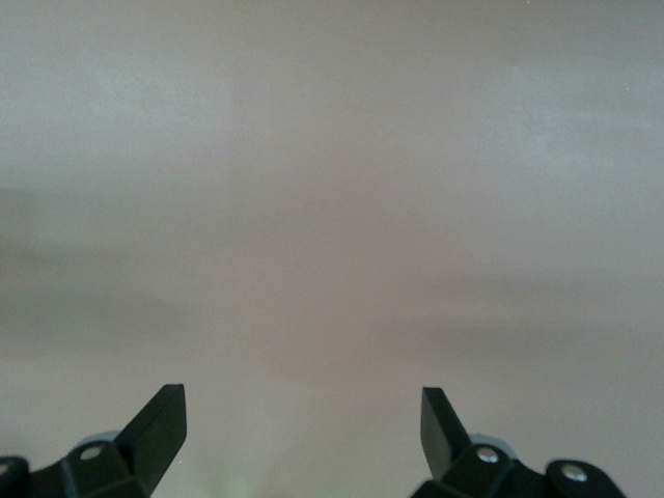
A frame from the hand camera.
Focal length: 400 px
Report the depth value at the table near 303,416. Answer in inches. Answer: 23.9
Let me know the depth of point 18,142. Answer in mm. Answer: 537
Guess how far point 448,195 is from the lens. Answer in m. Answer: 0.546
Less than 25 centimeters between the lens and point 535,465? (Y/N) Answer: N
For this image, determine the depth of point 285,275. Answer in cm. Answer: 56.8
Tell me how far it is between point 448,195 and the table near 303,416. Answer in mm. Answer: 389
